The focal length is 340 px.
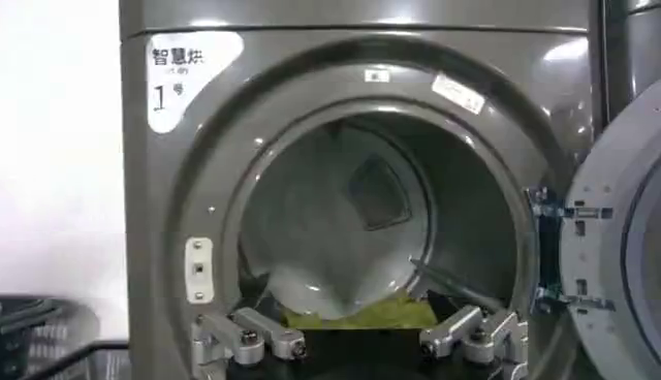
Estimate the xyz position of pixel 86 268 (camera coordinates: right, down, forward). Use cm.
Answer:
(-12.8, 3.9, 17.6)

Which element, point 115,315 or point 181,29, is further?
point 115,315

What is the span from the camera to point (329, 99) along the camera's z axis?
70 millimetres

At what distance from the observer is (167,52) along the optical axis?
62mm

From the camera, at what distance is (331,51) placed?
67 millimetres

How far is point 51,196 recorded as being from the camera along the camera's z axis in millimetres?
176

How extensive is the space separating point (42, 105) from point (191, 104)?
0.171m

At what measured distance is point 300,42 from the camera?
6.5 centimetres

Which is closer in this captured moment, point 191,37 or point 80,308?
point 191,37

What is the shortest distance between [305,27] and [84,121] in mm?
168

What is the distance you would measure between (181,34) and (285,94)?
0.85 inches

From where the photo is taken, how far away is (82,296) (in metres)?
0.176

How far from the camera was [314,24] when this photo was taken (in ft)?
0.213

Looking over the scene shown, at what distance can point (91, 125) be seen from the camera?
0.581 ft

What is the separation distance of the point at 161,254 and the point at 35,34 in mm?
192

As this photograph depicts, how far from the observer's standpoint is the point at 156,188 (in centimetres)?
6.2

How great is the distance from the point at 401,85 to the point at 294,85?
2.2cm

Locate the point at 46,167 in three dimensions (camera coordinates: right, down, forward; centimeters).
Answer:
(-14.8, -1.4, 17.6)

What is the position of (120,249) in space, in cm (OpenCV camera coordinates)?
(-11.0, 2.9, 17.7)

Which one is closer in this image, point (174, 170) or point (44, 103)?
point (174, 170)
